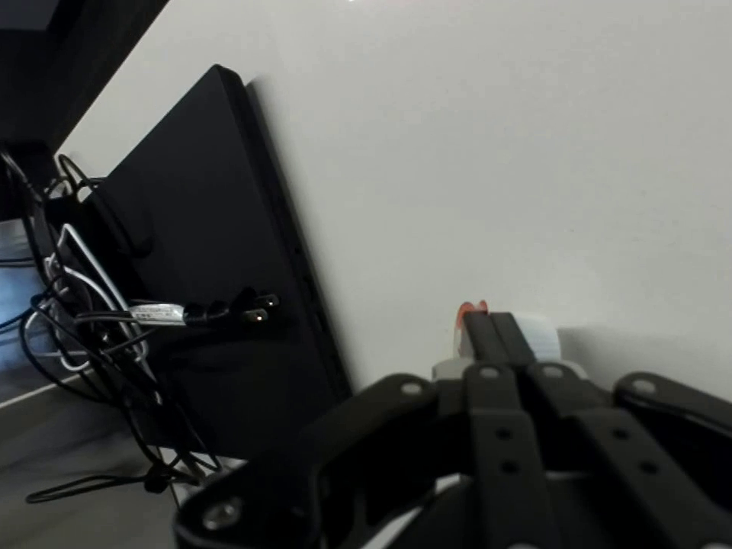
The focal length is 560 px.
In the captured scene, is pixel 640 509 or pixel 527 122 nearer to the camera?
pixel 640 509

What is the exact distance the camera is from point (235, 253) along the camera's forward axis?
331mm

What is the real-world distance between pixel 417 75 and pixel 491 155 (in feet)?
0.15

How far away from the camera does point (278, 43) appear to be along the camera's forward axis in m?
0.28

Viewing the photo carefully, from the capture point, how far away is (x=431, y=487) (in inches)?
4.87

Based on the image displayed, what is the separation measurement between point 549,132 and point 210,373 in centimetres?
29.3

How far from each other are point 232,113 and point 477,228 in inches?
5.85

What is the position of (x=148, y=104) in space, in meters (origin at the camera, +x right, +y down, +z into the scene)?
(-0.154, -0.121, 0.406)

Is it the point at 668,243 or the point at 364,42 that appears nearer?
the point at 668,243

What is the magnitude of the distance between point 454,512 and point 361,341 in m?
0.21

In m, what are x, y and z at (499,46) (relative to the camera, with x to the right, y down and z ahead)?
(0.047, -0.081, 0.197)

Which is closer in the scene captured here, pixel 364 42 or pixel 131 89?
pixel 364 42

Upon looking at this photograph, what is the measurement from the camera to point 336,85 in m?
0.26

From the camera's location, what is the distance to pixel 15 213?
0.56 meters

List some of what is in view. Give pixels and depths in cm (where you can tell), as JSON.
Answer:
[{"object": "bench", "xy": [585, 153], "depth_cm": 18.4}, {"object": "container", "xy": [541, 340]}]

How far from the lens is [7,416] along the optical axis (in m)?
0.53

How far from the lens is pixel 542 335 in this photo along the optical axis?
0.21m

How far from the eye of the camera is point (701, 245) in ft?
0.54
